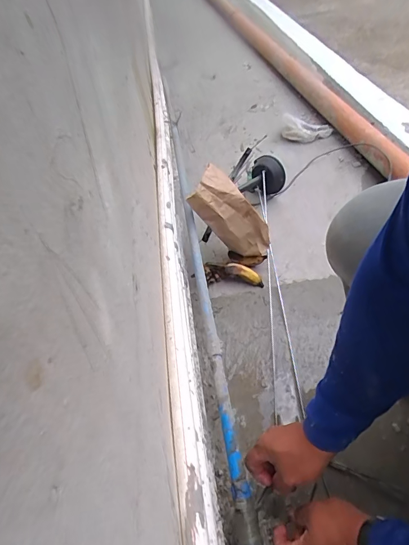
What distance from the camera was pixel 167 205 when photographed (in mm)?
725

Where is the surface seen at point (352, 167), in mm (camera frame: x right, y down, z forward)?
(498, -353, 1211)

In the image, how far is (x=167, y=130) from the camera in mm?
1132

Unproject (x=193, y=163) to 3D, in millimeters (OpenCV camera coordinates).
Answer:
(-39, -383, 1266)

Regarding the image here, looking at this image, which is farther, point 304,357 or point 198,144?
point 198,144

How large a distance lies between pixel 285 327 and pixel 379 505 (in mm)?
352

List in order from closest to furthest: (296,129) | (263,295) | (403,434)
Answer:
(403,434)
(263,295)
(296,129)

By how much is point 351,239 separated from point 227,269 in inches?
17.94

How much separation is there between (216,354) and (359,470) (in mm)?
306

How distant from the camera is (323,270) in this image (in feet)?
2.980

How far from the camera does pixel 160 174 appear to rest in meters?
0.800

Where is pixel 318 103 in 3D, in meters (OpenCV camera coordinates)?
(0.445, -0.662, 1.415)

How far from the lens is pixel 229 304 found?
0.869m

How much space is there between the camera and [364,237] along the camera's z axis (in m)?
0.454

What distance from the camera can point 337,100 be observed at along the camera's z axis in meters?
1.404

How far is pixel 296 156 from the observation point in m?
1.308

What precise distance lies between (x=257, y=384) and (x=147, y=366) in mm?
435

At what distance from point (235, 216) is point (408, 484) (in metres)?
0.604

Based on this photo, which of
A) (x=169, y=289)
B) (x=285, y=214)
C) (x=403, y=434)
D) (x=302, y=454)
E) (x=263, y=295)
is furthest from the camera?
(x=285, y=214)

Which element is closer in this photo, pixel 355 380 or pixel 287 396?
pixel 355 380

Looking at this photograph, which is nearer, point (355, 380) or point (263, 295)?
point (355, 380)

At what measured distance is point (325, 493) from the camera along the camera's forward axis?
0.577m

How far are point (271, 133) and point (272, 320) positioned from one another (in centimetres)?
89.5
